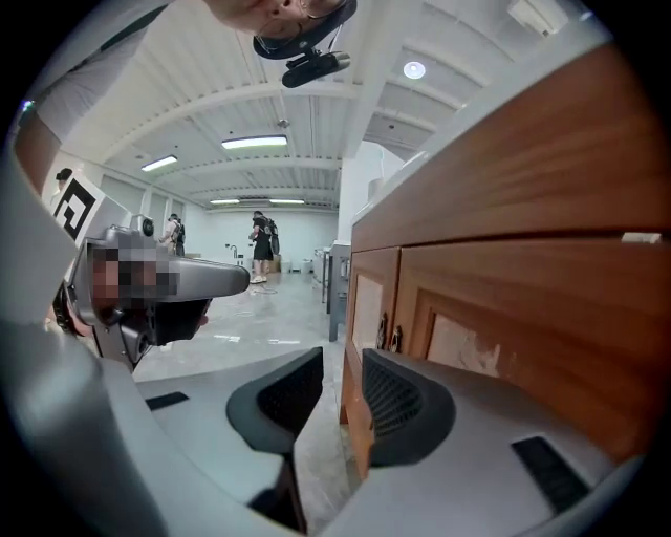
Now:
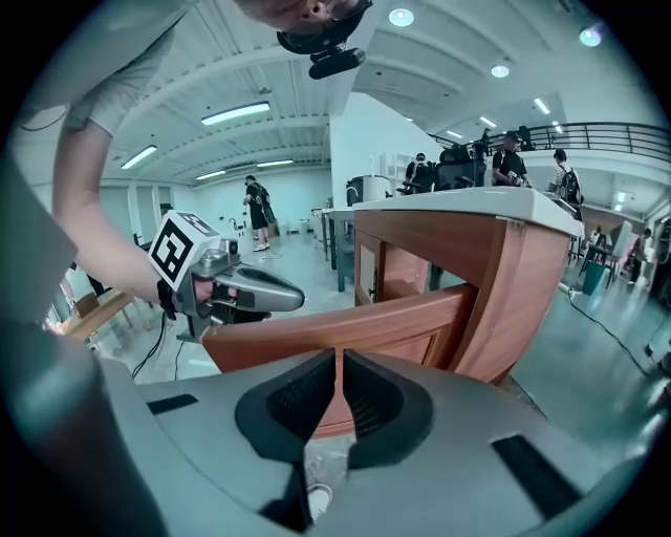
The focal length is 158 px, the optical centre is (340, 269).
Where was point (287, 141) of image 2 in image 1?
[301, 181]
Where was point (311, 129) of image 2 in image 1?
[325, 172]
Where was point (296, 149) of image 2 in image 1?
[308, 190]
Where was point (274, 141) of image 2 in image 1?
[288, 179]
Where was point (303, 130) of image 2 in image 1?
[317, 172]
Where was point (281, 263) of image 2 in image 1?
[276, 299]
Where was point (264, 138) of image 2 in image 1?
[280, 175]
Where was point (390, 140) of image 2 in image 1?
hidden
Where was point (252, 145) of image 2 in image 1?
[267, 180]
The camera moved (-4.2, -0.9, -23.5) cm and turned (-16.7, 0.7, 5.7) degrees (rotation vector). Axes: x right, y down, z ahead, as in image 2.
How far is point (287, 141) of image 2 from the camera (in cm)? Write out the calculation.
In image 1: (301, 181)
Lens distortion: too large to triangulate
Depth ≈ 362.4 cm
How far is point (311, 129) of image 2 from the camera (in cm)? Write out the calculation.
In image 1: (325, 172)
Lens distortion: too large to triangulate
Depth ≈ 319.1 cm
